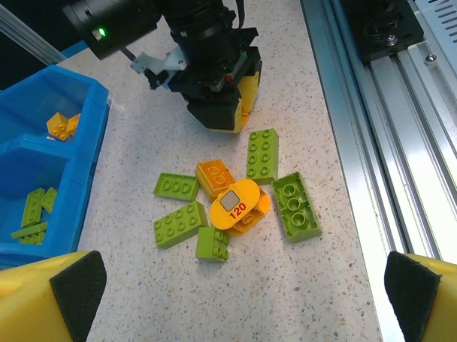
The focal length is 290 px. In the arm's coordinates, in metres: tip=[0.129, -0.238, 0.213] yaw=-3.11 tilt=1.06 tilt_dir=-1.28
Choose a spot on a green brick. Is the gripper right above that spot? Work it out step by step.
Green brick: pixel (298, 214)
Spot straight below the gripper: (343, 310)
Offset right in the image: about -0.026 m
Offset up in the image: about 0.083 m
Image right, in the arm's axes = (cos(yaw), sin(yaw)) = (cos(-3.11), sin(-3.11)) = (-1.000, -0.032)
Image up, in the arm's axes = (-sin(yaw), cos(yaw)) = (0.032, -1.000)
Move = offset right * image right + offset up * image up = -0.026 * (-1.000, -0.032) + 0.083 * (0.032, -1.000) = (0.029, -0.082) m
Target = tip + move = (0.129, -0.238) + (0.029, -0.082) = (0.158, -0.320) m
Distance to move = sqrt(0.029^2 + (-0.082)^2) = 0.087 m
Lined up (within 0.02 m)? 0.087 >= 0.02, so no
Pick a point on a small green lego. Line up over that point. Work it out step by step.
Small green lego: pixel (213, 241)
Spot straight below the gripper: (343, 310)
Offset right in the image: about -0.114 m
Offset up in the image: about 0.064 m
Image right, in the arm's axes = (cos(yaw), sin(yaw)) = (cos(-3.11), sin(-3.11)) = (-1.000, -0.032)
Image up, in the arm's axes = (-sin(yaw), cos(yaw)) = (0.032, -1.000)
Move = offset right * image right + offset up * image up = -0.114 * (-1.000, -0.032) + 0.064 * (0.032, -1.000) = (0.116, -0.060) m
Target = tip + move = (0.129, -0.238) + (0.116, -0.060) = (0.245, -0.298) m
Distance to move = sqrt(0.116^2 + (-0.060)^2) = 0.131 m
Lined up before the move (within 0.02 m)? 0.131 >= 0.02, so no
